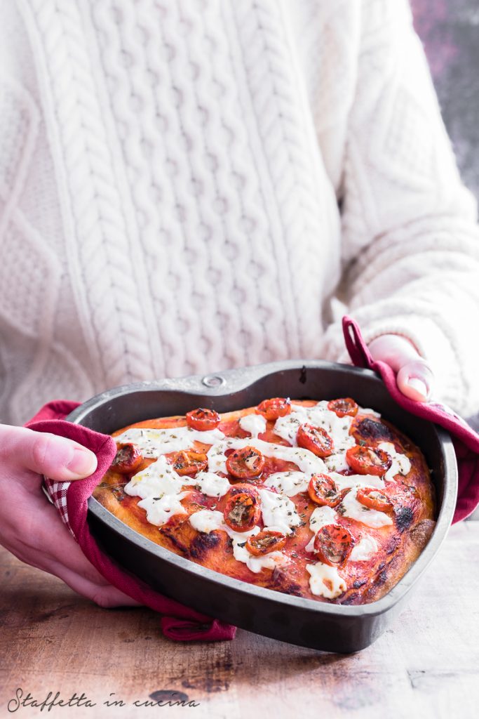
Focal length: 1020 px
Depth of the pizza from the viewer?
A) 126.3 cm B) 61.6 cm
B) 61.6 cm
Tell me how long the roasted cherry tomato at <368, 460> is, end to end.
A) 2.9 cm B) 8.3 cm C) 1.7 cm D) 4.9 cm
A) 2.9 cm
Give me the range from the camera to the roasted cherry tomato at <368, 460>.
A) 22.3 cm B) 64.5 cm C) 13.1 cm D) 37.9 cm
B) 64.5 cm
